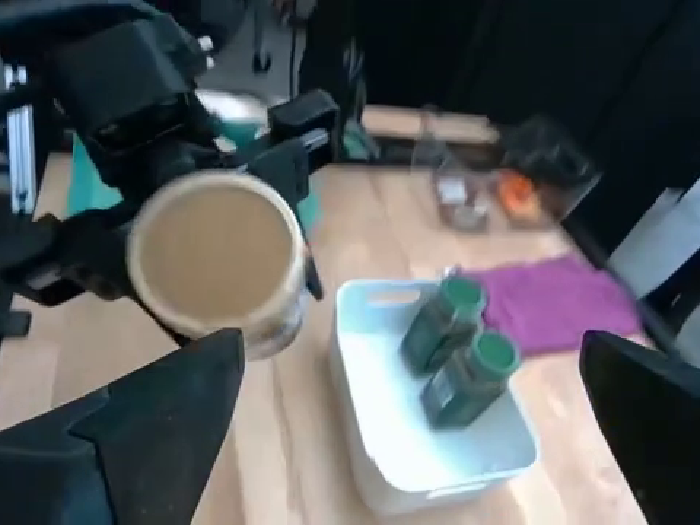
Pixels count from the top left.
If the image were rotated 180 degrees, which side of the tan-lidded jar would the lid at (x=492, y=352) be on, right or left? left
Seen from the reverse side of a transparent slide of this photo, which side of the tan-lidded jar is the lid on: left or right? left
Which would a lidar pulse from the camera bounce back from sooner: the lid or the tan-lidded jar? the tan-lidded jar
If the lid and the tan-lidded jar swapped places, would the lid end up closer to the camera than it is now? yes
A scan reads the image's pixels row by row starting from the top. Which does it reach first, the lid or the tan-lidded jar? the tan-lidded jar
